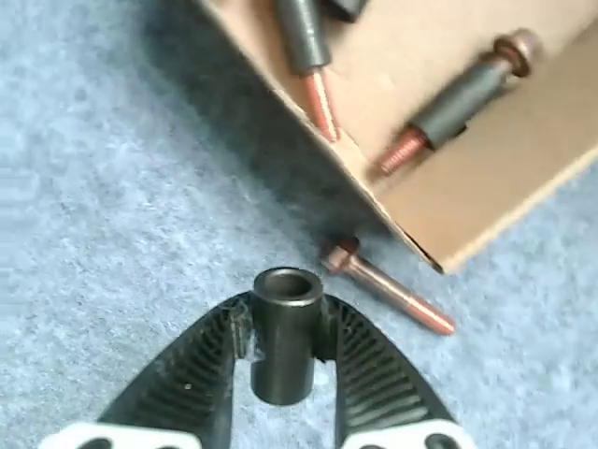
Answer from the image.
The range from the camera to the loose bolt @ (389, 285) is 0.187 meters.
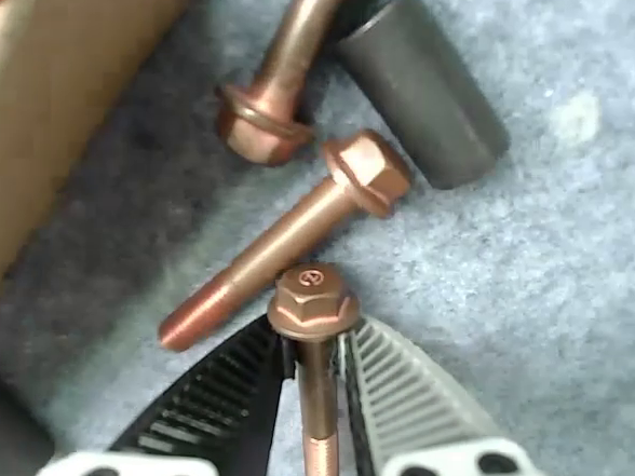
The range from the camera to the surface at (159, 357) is 0.137 meters.
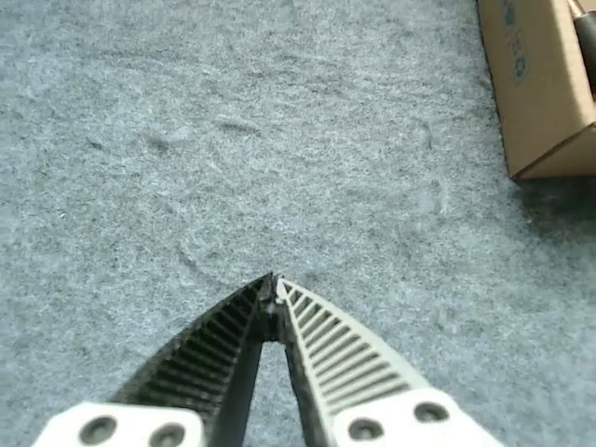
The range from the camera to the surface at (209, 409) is 0.081 meters.
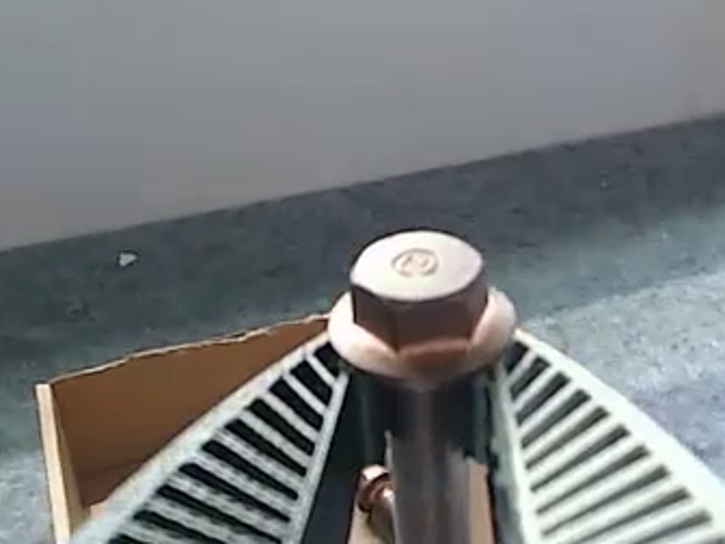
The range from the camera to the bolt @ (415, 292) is 0.115 meters.
